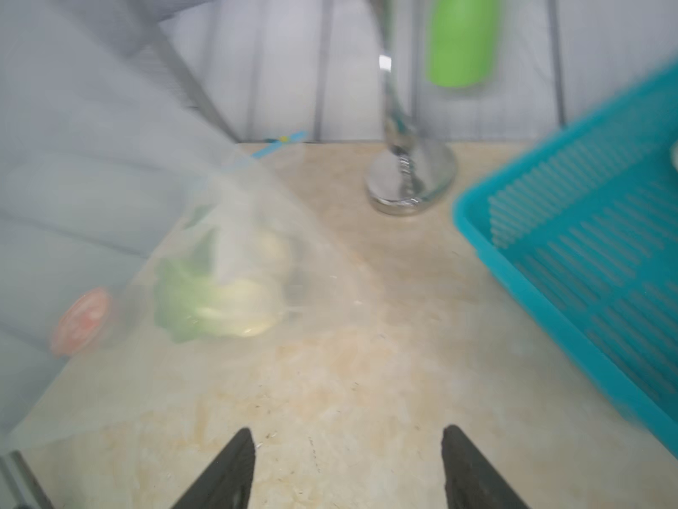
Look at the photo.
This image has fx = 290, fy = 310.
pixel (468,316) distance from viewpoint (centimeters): 31.8
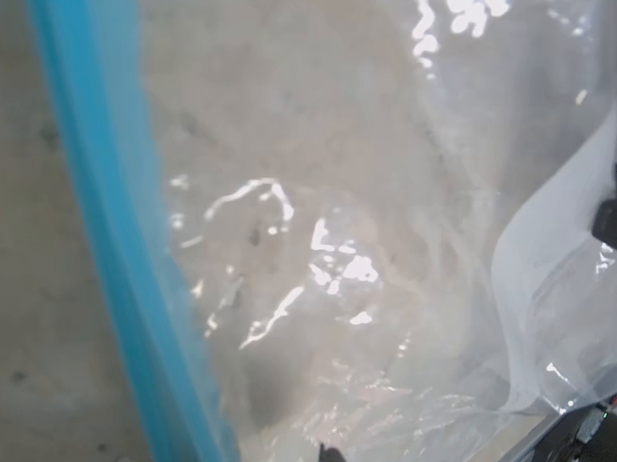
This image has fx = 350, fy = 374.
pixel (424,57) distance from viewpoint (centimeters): 8.4
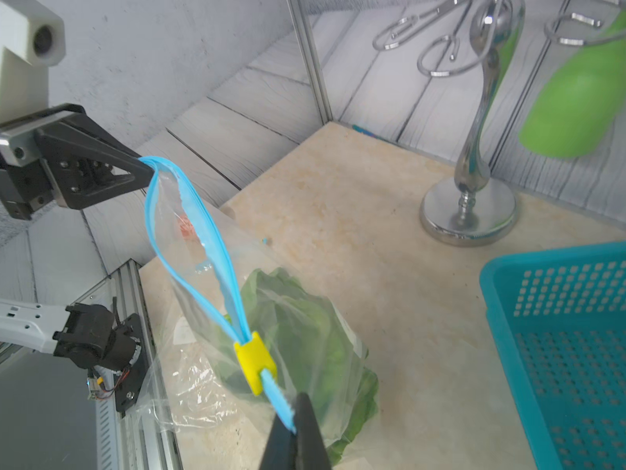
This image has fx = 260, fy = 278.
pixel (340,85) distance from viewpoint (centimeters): 71.1
